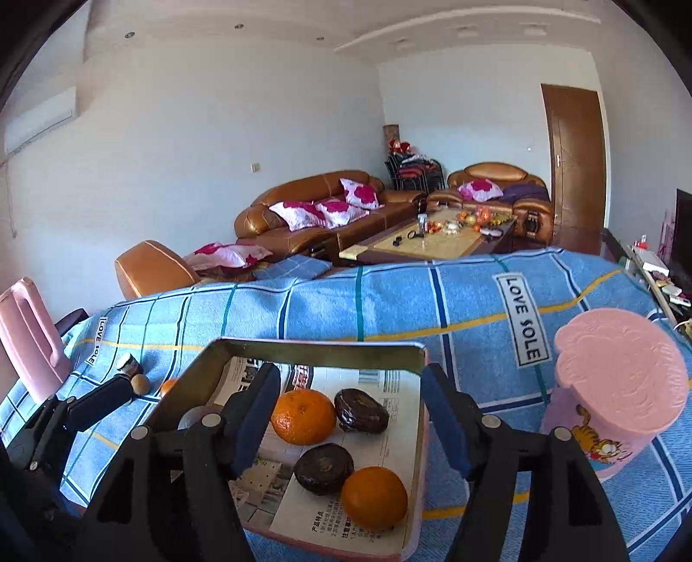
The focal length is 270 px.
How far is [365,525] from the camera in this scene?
10.3 centimetres

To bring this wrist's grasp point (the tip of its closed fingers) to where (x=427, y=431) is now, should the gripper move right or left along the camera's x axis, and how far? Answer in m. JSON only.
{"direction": "right", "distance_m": 0.041}

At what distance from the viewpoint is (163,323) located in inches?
11.94

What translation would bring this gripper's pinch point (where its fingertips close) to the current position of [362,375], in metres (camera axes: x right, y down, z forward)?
(0.010, 0.031, 0.092)

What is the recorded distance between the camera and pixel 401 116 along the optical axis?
11.520 feet

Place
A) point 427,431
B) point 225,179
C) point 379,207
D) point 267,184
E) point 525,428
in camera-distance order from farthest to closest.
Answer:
point 379,207 → point 267,184 → point 225,179 → point 525,428 → point 427,431

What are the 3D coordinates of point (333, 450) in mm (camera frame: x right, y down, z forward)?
(-10, 96, 147)

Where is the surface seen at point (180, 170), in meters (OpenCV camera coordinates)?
(-1.502, -1.132, 1.816)

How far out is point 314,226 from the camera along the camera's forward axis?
2.156 meters

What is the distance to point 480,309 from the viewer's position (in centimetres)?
22.3

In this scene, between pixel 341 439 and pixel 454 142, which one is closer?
pixel 341 439

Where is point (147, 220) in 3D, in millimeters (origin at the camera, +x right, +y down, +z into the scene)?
(-1712, -654, 1708)

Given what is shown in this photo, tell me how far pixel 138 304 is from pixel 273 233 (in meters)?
1.898

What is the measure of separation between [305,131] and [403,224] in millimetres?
1918

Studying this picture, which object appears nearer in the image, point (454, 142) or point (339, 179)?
point (339, 179)

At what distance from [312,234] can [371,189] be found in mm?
1401

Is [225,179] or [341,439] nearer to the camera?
[341,439]

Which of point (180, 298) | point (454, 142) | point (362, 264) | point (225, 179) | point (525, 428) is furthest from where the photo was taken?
point (454, 142)

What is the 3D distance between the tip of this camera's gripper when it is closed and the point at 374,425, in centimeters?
6.1

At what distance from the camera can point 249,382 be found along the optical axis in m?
0.238

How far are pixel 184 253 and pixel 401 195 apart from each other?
2558 mm

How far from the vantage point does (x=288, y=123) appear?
8.253 ft

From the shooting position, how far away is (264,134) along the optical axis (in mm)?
2350

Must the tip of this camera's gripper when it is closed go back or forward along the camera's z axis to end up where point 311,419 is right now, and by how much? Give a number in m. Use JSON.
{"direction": "forward", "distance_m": 0.030}

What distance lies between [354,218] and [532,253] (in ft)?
7.575

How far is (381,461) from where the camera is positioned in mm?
154

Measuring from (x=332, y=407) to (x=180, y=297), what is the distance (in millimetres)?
279
